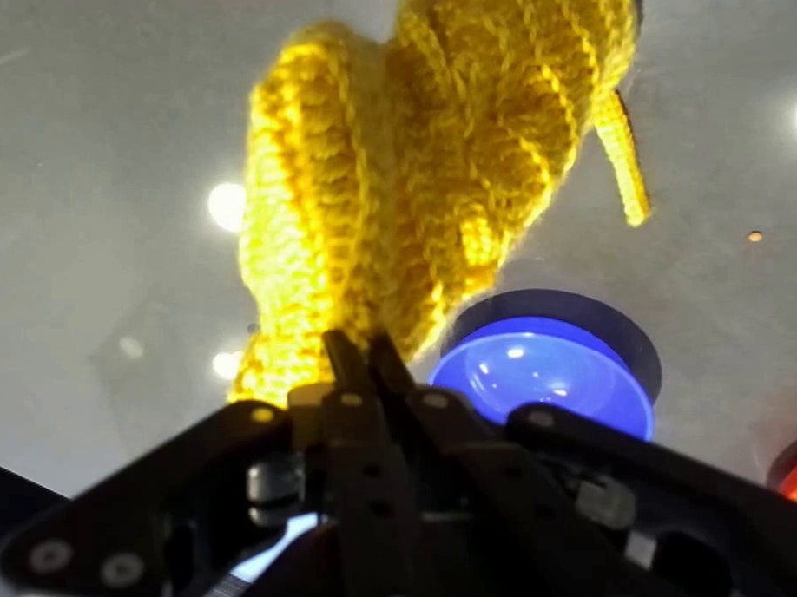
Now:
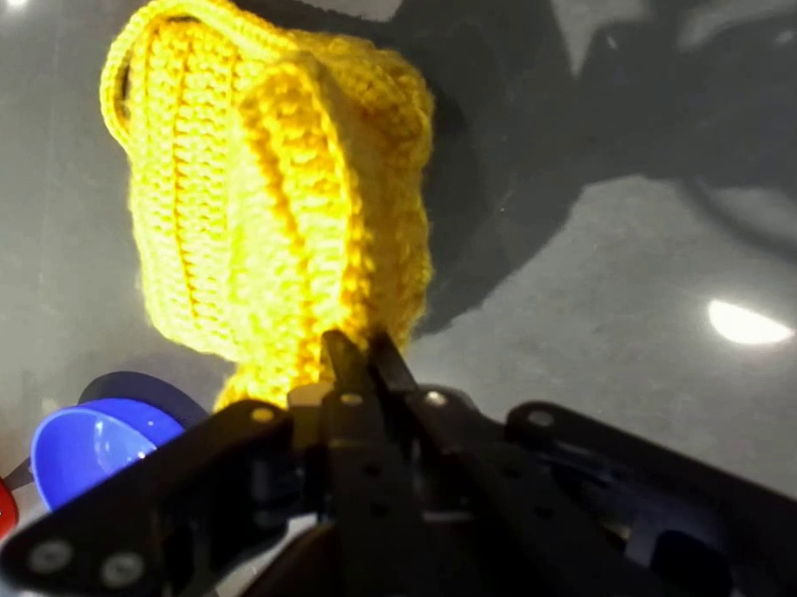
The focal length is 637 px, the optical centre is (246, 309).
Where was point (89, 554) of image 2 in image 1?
on the gripper
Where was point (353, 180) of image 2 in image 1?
moved
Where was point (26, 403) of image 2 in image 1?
hidden
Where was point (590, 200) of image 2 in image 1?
out of view
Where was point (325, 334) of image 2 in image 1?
moved
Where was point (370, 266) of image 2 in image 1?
moved
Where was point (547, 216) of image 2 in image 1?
out of view
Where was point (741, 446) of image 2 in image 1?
out of view
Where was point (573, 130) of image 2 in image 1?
out of view
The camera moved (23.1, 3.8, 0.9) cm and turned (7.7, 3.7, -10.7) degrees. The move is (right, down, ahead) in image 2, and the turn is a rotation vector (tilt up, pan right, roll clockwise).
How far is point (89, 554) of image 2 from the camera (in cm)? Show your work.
Same point in image 1: it moves with the camera, so can't triangulate
Depth by eye ≈ 8.5 cm
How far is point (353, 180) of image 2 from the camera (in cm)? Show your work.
Same point in image 1: it moved, so can't triangulate
Depth by eye ≈ 16.2 cm
